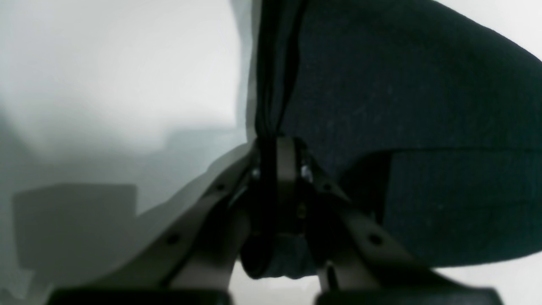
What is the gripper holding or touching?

It appears to be gripping the edge of a piece of dark fabric.

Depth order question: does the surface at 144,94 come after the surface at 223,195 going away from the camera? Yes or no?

yes

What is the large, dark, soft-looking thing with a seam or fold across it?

A piece of dark cloth

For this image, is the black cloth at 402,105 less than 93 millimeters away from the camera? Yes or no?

no

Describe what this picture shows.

A black gripper at the bottom of the view is at the edge of a dark, folded piece of fabric, with a pale surface and shadows behind it.

